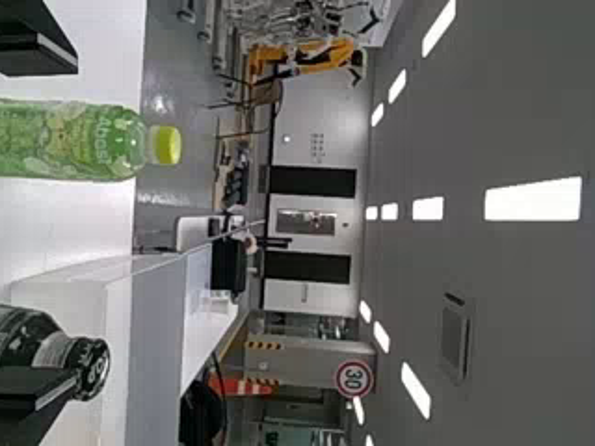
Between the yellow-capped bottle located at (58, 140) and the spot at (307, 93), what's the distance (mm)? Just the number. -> 7700
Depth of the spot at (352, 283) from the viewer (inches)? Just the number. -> 312.4
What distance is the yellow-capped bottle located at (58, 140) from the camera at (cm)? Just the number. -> 26.4
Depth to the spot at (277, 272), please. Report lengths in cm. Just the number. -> 736.1
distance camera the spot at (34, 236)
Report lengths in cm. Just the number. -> 35.5
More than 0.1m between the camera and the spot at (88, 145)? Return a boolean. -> true
